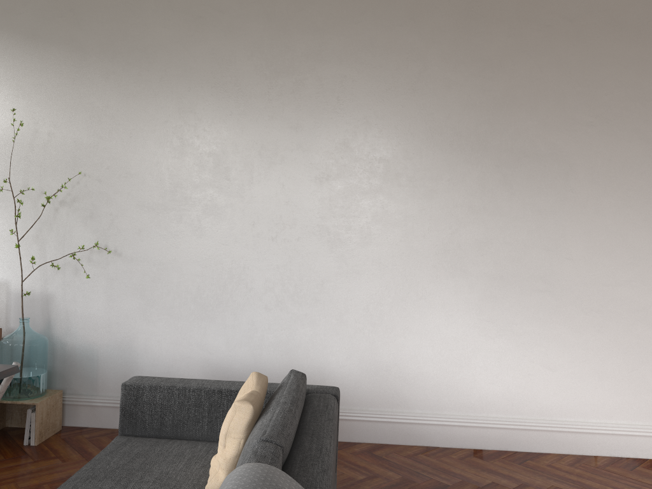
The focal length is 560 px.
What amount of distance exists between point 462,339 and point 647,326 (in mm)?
1345

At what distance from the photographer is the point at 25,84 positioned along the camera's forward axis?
427 cm

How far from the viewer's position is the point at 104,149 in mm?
4263

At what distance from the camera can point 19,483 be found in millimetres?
3301

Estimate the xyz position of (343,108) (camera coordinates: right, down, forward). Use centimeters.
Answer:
(13, -110, 418)

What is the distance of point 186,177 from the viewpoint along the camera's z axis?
13.9 ft

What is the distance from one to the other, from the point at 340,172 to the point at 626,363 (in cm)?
253

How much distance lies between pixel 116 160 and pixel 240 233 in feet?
3.58

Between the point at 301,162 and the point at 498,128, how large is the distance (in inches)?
57.7

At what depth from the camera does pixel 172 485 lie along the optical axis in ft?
8.18

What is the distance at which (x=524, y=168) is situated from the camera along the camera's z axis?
413cm

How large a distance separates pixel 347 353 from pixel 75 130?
2653 millimetres

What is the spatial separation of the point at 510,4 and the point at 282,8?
1669 millimetres

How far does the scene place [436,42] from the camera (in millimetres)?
4136

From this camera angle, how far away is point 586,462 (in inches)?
157

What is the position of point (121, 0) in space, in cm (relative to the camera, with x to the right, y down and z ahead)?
(-153, -192, 422)

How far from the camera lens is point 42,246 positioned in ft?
14.1

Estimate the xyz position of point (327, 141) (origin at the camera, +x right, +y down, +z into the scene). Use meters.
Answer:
(0.01, -0.85, 4.19)
